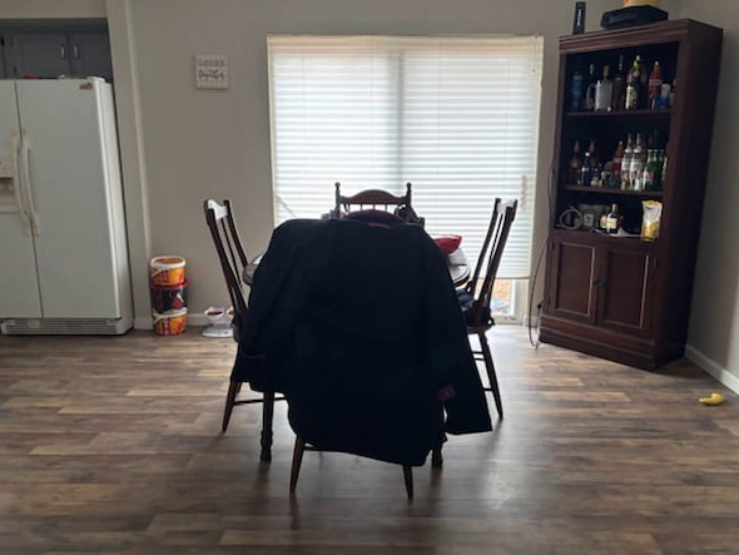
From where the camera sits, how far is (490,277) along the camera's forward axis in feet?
8.39

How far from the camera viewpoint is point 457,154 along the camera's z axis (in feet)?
12.4

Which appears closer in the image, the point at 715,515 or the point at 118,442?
the point at 715,515

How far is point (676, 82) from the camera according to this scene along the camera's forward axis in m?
2.92

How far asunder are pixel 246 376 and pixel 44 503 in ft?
2.71

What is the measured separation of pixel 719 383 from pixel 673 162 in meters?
1.20

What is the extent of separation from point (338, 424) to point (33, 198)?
2.81 metres

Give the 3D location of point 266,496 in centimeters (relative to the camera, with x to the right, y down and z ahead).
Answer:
(-37, 79, 205)

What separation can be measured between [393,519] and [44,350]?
105 inches

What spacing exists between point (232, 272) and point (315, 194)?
5.21 feet

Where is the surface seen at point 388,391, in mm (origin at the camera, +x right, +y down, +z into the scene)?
(61, 358, 1786)

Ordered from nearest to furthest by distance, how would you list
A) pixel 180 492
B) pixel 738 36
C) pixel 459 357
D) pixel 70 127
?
1. pixel 459 357
2. pixel 180 492
3. pixel 738 36
4. pixel 70 127

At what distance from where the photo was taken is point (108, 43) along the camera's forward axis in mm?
3925

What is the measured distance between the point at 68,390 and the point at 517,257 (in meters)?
2.85

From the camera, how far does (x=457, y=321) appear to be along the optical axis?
5.75ft

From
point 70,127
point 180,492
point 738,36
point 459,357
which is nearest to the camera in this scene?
point 459,357

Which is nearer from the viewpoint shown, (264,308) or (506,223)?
(264,308)

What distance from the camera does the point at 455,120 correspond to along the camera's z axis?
3.73 meters

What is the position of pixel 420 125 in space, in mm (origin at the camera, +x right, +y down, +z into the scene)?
(335, -998, 3743)

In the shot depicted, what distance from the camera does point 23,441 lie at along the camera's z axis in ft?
7.99

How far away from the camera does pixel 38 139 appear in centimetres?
348

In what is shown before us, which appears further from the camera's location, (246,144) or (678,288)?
(246,144)

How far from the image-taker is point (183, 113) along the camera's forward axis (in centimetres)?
376
